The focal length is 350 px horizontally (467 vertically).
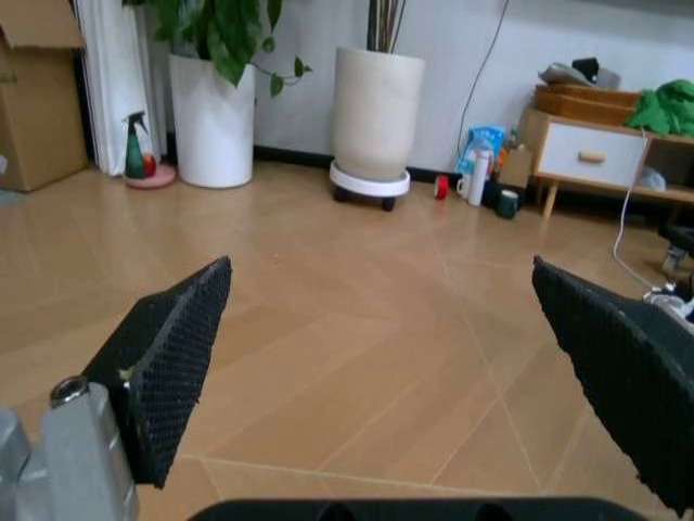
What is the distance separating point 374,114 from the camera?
1.476 meters

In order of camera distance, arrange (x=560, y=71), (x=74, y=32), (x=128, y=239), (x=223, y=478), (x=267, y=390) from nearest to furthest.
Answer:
(x=223, y=478) < (x=267, y=390) < (x=128, y=239) < (x=74, y=32) < (x=560, y=71)

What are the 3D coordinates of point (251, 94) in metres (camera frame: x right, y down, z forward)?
(-0.428, -0.570, 1.608)

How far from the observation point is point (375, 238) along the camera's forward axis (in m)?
1.413

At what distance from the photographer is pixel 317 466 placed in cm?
63.4

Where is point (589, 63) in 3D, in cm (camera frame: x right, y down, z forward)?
(119.4, -71.9, 169.5)

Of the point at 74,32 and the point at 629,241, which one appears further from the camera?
the point at 629,241

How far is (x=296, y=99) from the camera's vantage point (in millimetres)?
1987

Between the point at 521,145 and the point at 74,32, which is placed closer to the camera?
the point at 74,32

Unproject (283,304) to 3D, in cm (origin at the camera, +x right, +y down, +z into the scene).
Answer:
(-17.2, 9.2, 99.6)

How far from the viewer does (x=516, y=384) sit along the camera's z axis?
856 millimetres

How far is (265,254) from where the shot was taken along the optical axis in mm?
1199

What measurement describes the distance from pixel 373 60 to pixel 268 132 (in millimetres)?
847

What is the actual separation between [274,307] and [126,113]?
1120 mm

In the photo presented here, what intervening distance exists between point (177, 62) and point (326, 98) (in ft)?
2.619

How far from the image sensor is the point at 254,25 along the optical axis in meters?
1.358

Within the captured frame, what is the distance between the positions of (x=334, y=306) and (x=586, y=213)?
70.30 inches

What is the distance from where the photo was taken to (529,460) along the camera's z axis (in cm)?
69.4

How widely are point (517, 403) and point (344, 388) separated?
0.405 m

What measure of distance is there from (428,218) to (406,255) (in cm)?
39.5

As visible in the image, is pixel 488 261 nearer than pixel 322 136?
Yes

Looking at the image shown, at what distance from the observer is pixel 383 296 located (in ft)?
3.563

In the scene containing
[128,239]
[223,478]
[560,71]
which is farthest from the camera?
[560,71]
